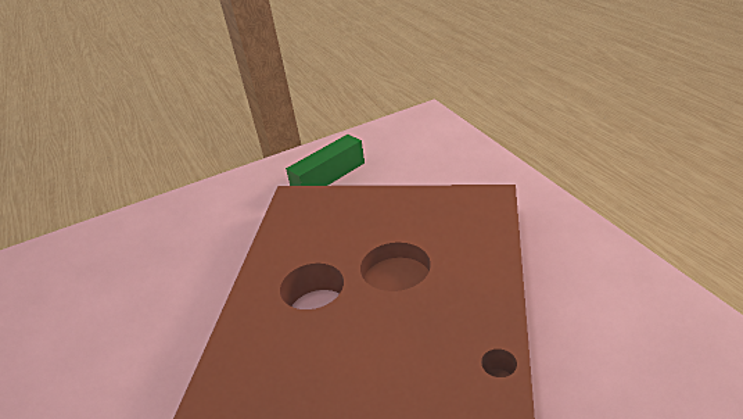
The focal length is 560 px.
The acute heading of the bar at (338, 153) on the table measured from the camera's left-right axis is 43°.
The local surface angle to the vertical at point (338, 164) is 1°.
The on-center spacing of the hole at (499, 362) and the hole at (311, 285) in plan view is 12.3 cm.
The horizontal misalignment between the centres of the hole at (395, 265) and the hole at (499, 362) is 9.4 cm.
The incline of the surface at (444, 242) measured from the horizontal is 0°.
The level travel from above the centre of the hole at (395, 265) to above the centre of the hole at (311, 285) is 5.3 cm.
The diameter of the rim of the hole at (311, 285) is 3.9 cm.
